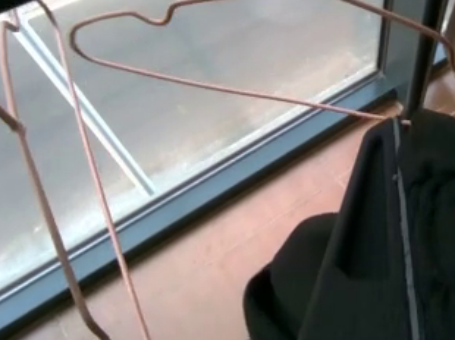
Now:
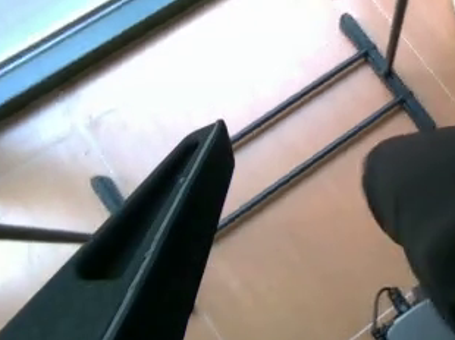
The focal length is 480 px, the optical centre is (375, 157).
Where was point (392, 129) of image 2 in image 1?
hidden
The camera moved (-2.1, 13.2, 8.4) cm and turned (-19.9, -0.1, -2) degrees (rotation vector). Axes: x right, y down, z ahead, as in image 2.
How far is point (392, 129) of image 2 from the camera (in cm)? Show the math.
In image 1: hidden, so can't triangulate
Estimated depth: about 169.0 cm
